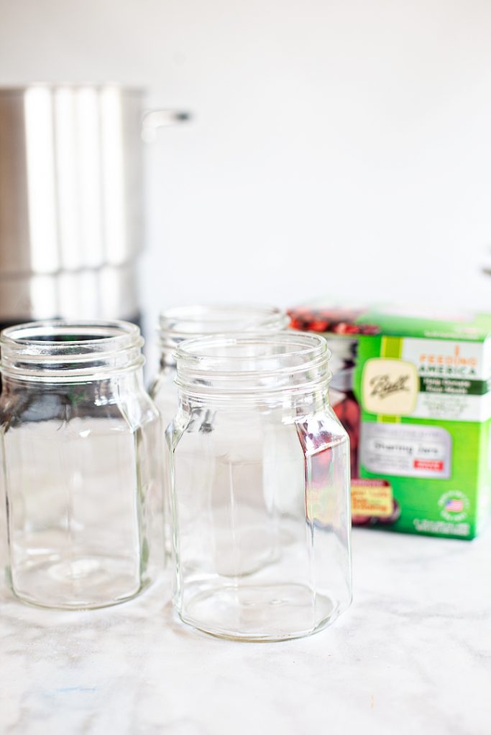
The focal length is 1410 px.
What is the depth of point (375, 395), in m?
0.755
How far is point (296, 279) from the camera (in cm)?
98.1
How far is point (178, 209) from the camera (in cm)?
99.3
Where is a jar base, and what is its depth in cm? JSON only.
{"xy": [259, 611], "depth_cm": 67.0}
